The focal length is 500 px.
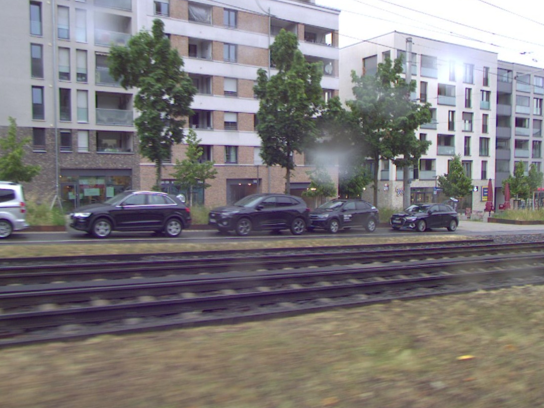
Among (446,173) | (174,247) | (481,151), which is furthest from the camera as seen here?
(481,151)

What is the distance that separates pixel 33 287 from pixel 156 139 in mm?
14548

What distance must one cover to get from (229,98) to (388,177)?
21846 mm

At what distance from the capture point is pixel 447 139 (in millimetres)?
62448

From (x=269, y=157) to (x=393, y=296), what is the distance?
744 inches

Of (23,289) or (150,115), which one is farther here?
(150,115)

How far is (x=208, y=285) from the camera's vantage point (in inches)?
299

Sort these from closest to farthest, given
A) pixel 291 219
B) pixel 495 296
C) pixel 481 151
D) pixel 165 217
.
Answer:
pixel 495 296 → pixel 165 217 → pixel 291 219 → pixel 481 151

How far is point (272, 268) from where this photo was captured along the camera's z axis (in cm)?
927

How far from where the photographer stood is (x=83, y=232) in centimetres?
1739

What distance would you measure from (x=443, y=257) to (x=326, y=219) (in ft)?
34.3

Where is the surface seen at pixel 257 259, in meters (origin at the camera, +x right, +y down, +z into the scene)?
(-0.31, 1.10, 10.19)

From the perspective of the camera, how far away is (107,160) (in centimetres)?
3762

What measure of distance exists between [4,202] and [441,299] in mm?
13854

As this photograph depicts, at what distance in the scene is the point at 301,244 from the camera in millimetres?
13841

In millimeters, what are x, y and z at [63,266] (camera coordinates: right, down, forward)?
(-4049, 1156, 9341)

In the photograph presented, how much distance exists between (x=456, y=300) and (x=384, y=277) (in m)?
2.98

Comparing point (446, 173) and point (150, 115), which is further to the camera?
point (446, 173)

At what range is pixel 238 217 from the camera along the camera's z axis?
19.6 metres

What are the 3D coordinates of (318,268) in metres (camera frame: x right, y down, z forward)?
(0.89, 1.22, 9.80)

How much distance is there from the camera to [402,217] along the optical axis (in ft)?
85.1

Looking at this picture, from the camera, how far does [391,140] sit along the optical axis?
87.6 feet

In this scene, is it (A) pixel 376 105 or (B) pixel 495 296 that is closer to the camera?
(B) pixel 495 296
